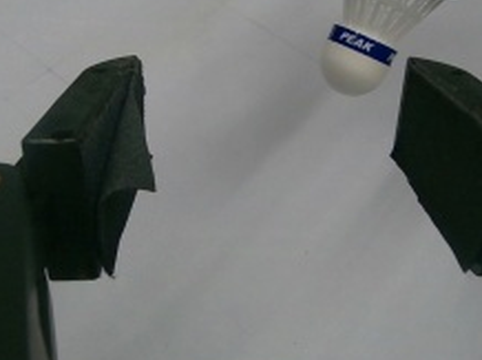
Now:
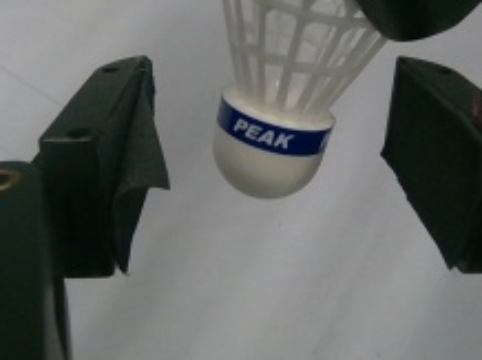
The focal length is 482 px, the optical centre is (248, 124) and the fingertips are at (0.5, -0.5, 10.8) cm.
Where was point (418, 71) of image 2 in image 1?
[430, 73]
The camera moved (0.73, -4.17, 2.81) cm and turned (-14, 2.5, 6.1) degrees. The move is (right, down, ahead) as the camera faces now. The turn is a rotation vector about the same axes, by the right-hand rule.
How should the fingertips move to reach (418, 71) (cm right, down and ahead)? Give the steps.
Match in image 1: (430, 73)
Lens distortion: small
Without the rotation = (430, 73) rotated by (14, -2.5, -6.1) degrees = (404, -69)
Disparity in y = -69 - 71 = -140 px
Pixels from centre = -69 - 124 = -193 px
Depth = (focal length * move down - pixels from centre * move ahead) / disparity = (482 * (-4.17) - (-193) * 2.81) / (-140) = (-2009.94 - (-542.33)) / (-140) = -1467.61 / (-140) = 10.5 cm
Right of the camera = (x - centre x) * depth / focal length = (418 - 248) * 10.5 / 482 = 3.7 cm
Down from the camera = (y - centre y) * depth / focal length = (71 - 124) * 10.5 / 482 = -1.2 cm
Offset = (right, down, depth) - fingertips = (3.7, -1.2, 10.5) - (0.5, -0.5, 10.8) = (3.2, -0.7, -0.3) cm
Would the fingertips close on that exact spot? maybe
